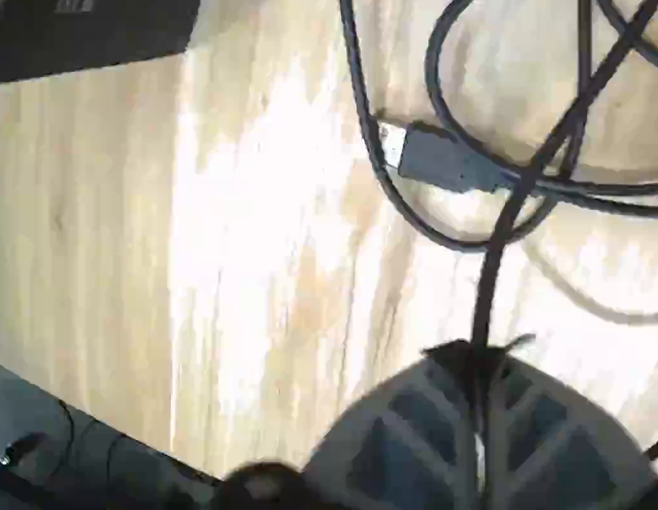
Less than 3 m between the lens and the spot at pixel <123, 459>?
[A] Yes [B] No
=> A
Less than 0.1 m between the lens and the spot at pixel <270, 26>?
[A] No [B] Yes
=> A
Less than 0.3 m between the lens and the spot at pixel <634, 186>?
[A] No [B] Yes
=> B
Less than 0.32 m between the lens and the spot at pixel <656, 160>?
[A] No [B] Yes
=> B
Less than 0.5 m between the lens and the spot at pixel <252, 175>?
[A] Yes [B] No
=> A
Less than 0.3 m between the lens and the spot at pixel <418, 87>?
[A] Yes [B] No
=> A
